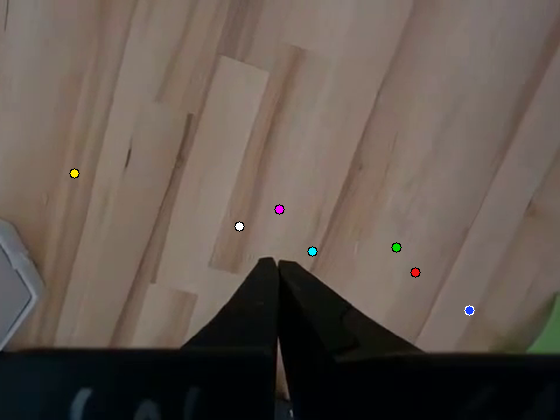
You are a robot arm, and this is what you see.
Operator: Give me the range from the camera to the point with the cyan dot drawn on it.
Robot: 356 millimetres.
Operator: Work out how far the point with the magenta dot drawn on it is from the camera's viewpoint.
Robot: 340 millimetres.
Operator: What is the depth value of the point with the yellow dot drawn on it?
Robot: 299 millimetres.
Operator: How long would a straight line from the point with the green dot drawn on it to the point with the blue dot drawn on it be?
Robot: 116 millimetres.
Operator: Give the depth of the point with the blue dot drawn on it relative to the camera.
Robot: 408 millimetres.
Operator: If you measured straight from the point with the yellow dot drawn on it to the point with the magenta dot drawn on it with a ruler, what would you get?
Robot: 177 millimetres.
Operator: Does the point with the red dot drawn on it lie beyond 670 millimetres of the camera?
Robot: No.
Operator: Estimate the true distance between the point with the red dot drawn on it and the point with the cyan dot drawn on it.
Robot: 110 millimetres.
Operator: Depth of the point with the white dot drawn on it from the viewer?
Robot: 337 millimetres.
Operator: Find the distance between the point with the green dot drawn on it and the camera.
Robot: 372 millimetres.
